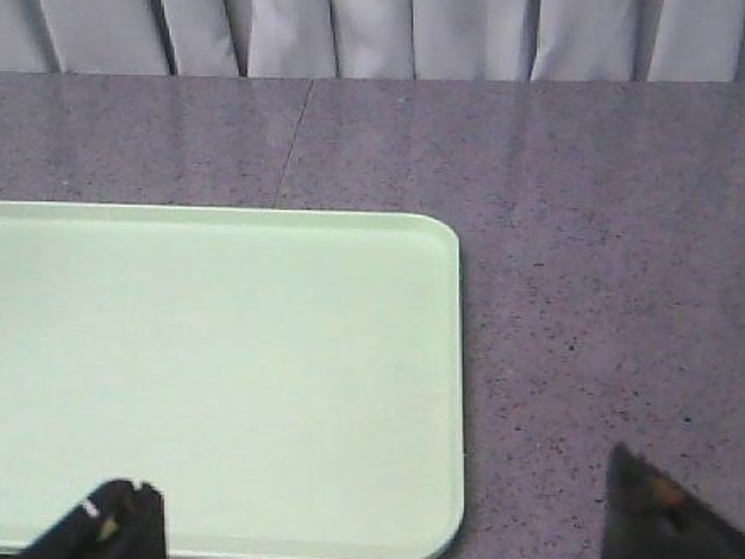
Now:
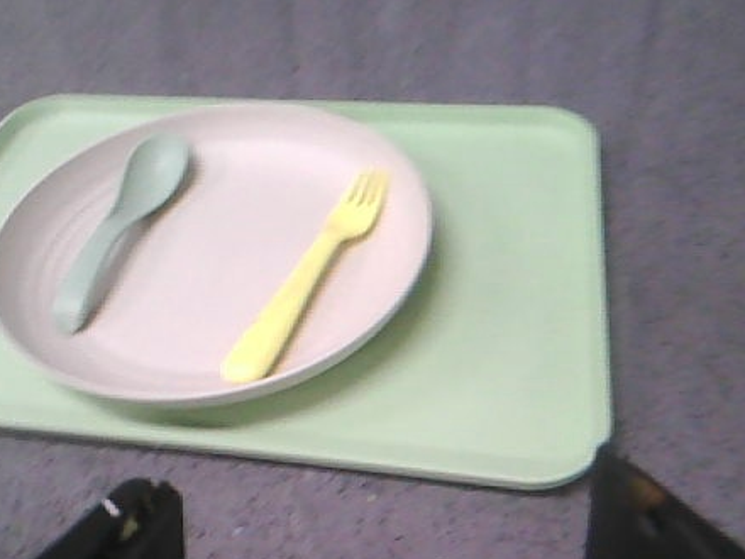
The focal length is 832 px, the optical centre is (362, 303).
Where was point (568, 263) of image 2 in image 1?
[430, 356]
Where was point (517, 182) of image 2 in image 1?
[386, 281]
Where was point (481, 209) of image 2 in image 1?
[351, 306]
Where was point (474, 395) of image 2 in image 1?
[337, 485]
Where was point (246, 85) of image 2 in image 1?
[129, 189]
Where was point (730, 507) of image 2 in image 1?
out of view
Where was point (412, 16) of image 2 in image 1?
[294, 129]
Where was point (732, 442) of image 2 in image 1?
[579, 524]
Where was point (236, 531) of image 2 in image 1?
out of view
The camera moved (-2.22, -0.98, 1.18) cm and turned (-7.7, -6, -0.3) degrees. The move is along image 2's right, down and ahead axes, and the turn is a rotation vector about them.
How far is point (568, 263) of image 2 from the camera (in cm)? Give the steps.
Same point in image 1: (430, 356)
Lens distortion: small
Corrected for the turn = (430, 356) rotated by (7.7, 6, 0.3) degrees = (519, 244)
Parallax in x = 519 - 568 = -49 px
Pixels from centre = 519 - 362 = 157 px
Depth = (focal length · move right - pixels from centre · move ahead) / parallax = (832 · (-2.22) - 157 · 1.18) / (-49) = (-1847.04 - 185.26) / (-49) = -2032.3 / (-49) = 41.5 cm
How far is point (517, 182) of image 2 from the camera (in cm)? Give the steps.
Same point in image 1: (386, 281)
Lens distortion: small
Corrected for the turn = (386, 281) rotated by (7.7, 6, 0.3) degrees = (475, 168)
Parallax in x = 475 - 517 = -42 px
Pixels from centre = 475 - 362 = 113 px
Depth = (focal length · move right - pixels from centre · move ahead) / parallax = (832 · (-2.22) - 113 · 1.18) / (-42) = (-1847.04 - 133.34) / (-42) = -1980.38 / (-42) = 47.2 cm
